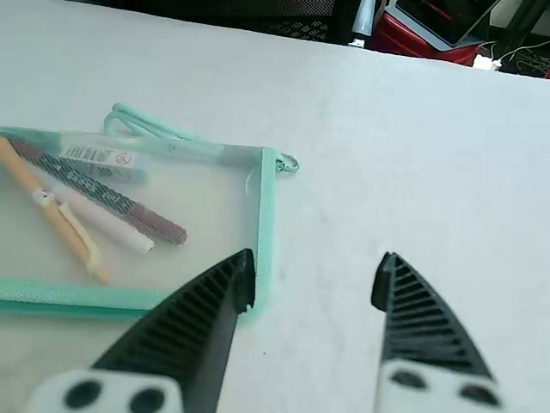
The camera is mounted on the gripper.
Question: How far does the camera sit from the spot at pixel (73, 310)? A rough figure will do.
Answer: 0.26m

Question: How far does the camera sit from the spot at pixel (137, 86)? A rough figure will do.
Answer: 0.41m

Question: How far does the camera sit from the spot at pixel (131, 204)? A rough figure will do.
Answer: 0.31m

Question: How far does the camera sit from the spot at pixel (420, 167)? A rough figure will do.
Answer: 0.37m

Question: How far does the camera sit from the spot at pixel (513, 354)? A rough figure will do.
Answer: 0.26m

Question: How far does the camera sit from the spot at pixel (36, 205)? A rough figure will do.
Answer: 0.30m

